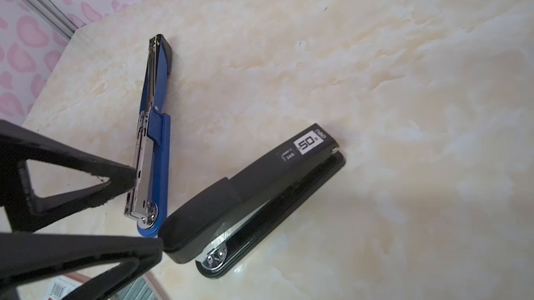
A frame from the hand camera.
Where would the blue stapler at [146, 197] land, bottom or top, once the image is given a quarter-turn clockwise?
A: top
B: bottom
A
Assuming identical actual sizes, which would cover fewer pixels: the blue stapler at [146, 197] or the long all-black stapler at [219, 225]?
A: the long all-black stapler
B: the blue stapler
B
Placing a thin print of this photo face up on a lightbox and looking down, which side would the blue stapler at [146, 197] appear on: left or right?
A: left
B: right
A
